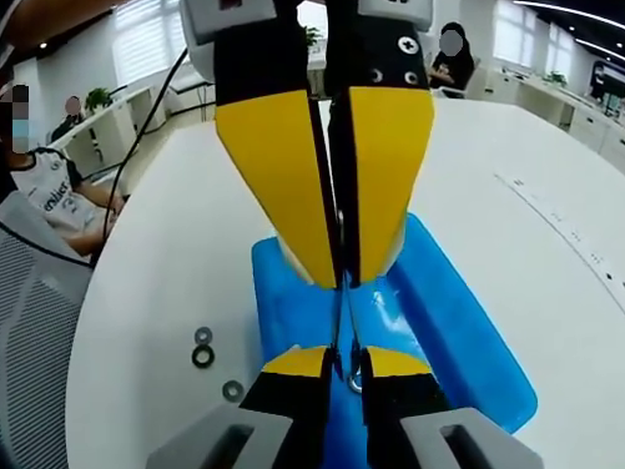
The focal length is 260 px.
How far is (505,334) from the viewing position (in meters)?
0.152

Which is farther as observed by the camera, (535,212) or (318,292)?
(535,212)

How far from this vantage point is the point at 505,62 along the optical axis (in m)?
3.044

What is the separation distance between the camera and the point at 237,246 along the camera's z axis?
10.09 inches

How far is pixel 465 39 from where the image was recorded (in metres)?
1.375

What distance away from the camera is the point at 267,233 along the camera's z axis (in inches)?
10.46

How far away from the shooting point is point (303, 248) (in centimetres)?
6.0

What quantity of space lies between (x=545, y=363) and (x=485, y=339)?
0.303 ft

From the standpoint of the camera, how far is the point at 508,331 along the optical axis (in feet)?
0.505

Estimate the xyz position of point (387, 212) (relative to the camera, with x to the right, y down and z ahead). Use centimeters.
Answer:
(1.7, -0.5, 5.8)

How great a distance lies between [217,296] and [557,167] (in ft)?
1.950

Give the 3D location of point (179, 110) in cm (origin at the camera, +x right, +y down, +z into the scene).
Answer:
(-234.4, -205.3, 372.7)

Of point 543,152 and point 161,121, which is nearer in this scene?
point 543,152

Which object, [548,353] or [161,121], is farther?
[161,121]

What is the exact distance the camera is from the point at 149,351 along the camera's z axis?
0.566 ft

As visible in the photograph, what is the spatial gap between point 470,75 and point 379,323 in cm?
230.9

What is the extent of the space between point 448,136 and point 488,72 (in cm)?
320.8

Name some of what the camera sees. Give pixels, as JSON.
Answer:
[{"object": "thin tweezers", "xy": [337, 318]}]
